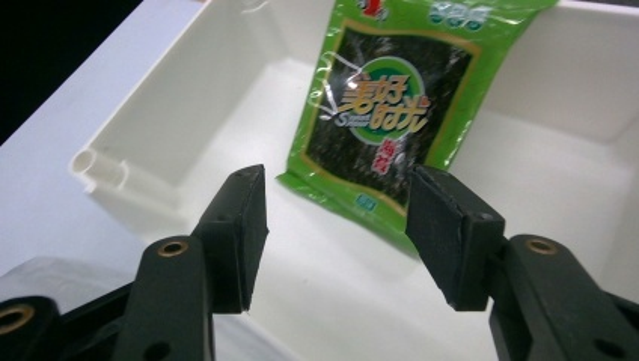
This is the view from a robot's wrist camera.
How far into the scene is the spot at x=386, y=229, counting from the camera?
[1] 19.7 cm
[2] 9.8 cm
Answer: 1
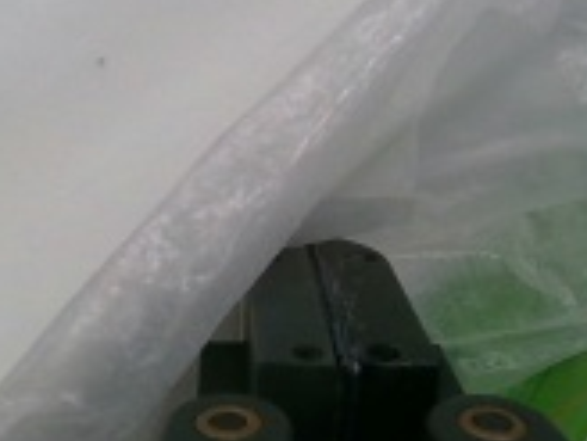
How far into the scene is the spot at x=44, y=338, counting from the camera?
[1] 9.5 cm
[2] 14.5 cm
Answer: 1
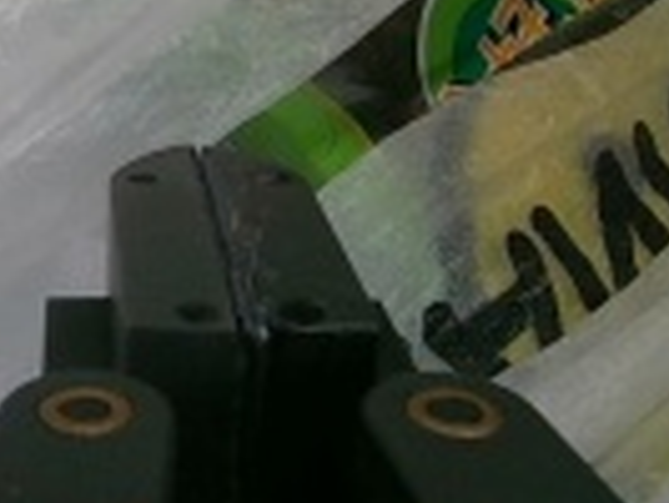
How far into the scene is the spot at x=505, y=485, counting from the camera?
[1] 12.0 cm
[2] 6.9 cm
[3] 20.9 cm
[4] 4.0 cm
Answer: 2
